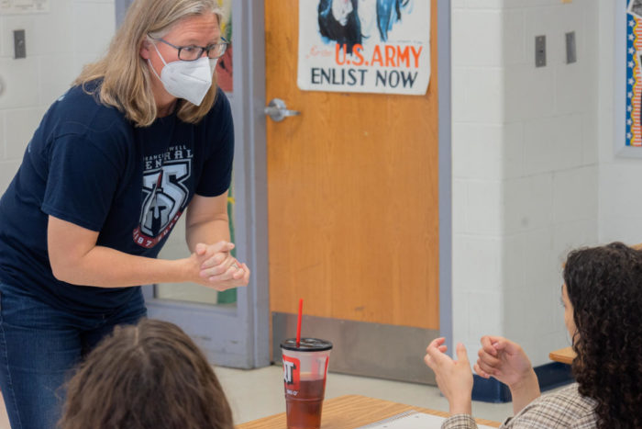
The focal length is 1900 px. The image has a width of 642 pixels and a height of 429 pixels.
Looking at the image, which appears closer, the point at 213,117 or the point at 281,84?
the point at 213,117

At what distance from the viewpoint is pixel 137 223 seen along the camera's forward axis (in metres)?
3.63

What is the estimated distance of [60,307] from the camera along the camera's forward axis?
356 centimetres

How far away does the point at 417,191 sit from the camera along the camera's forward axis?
696cm

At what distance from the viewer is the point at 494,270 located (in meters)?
6.71

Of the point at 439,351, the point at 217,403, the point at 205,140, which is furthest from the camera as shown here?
the point at 205,140

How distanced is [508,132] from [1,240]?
3.26 meters

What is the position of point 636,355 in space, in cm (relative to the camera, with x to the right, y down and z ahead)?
(47, 21, 286)

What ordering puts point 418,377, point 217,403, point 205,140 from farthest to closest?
point 418,377, point 205,140, point 217,403

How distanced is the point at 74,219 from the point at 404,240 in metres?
3.75

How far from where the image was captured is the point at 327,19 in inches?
280

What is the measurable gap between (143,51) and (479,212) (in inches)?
128

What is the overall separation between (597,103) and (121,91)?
13.2ft

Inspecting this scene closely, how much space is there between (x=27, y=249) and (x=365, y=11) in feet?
11.7

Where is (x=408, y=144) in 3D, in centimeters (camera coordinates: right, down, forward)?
(32, -25, 695)

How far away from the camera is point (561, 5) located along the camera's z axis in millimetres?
6895

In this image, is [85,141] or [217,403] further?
[85,141]

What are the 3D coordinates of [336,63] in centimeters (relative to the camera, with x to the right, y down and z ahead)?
(6, -56, 711)

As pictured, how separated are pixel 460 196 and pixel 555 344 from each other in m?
0.77

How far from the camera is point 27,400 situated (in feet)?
11.4

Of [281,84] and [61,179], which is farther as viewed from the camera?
[281,84]

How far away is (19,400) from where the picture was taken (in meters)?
3.48

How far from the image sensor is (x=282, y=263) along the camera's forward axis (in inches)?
297
